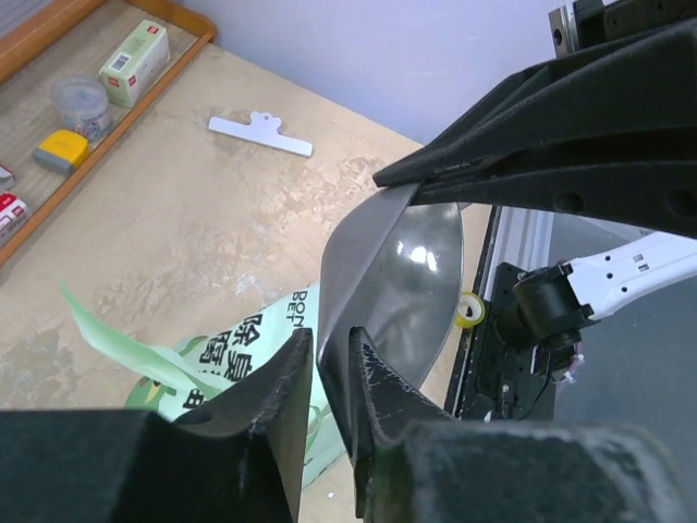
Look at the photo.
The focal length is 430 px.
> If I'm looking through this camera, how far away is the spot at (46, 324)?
The depth of the spot at (46, 324) is 0.443 metres.
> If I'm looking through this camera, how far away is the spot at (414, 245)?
The depth of the spot at (414, 245) is 0.210 metres.
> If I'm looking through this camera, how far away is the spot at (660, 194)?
The depth of the spot at (660, 194) is 0.110 metres.
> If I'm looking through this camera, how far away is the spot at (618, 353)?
The depth of the spot at (618, 353) is 0.614 metres.
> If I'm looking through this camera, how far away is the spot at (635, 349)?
The depth of the spot at (635, 349) is 0.627 metres.
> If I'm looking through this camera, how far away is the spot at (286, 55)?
The depth of the spot at (286, 55) is 0.674 metres.
